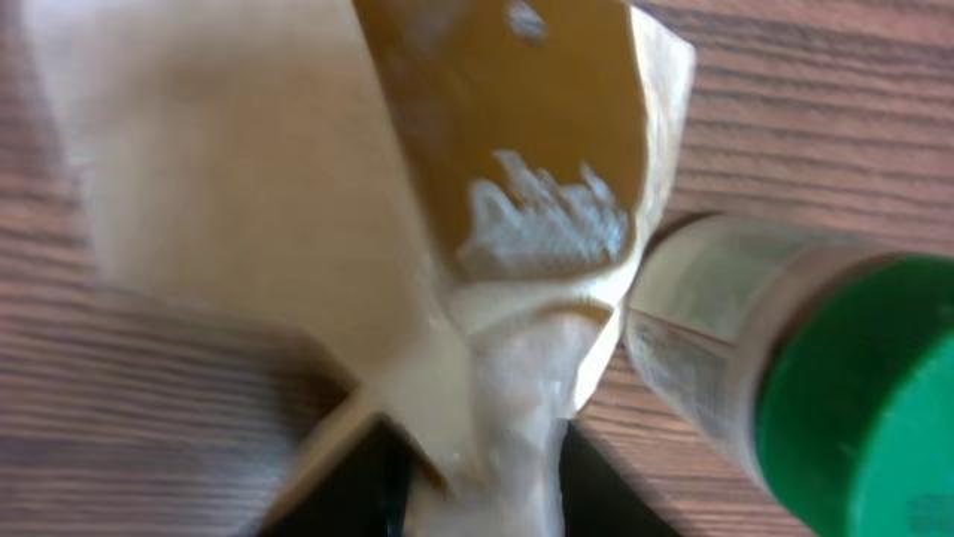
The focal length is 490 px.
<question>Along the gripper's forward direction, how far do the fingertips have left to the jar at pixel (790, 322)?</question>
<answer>Approx. 1.5 centimetres</answer>
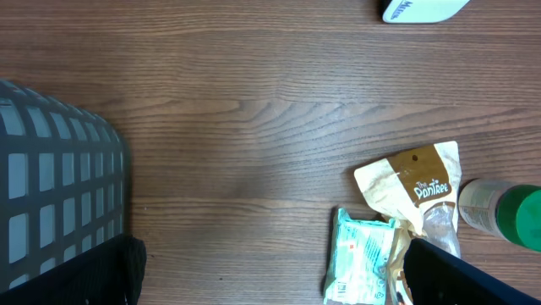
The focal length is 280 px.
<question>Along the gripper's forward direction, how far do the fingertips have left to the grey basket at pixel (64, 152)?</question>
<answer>Approx. 10.6 centimetres</answer>
